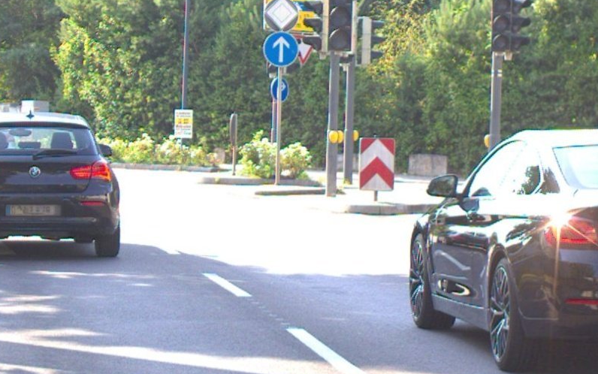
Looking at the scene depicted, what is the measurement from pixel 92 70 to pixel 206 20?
643cm

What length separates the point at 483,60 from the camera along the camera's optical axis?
6193 cm

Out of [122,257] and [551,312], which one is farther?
[122,257]

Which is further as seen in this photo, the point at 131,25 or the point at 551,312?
the point at 131,25

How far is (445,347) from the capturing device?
16.5 m

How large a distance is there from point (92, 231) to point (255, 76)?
42123 millimetres

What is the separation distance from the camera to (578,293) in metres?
13.7

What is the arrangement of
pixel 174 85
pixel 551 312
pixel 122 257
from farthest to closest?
pixel 174 85
pixel 122 257
pixel 551 312

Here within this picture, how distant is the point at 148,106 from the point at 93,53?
3.65 metres

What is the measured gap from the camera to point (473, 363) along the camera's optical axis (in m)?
15.5

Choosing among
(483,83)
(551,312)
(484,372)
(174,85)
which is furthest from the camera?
(174,85)

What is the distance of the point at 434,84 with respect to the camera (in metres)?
62.6

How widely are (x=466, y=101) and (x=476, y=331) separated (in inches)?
1774

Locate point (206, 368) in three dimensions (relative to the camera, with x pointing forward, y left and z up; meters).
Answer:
(15.01, 0.54, -1.05)

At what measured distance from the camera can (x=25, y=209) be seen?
24.4 metres

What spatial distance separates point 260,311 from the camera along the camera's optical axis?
19243 millimetres

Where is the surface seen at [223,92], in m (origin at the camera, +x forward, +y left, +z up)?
(67.62, 1.98, 2.45)

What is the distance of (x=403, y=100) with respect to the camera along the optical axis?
62821 millimetres

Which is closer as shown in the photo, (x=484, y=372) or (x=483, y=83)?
(x=484, y=372)

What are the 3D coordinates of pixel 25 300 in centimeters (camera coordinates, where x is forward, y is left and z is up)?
(1998, 212, -88)

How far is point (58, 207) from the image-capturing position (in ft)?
80.2

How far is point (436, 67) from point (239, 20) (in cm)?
719

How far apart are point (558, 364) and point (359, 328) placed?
3.68 m
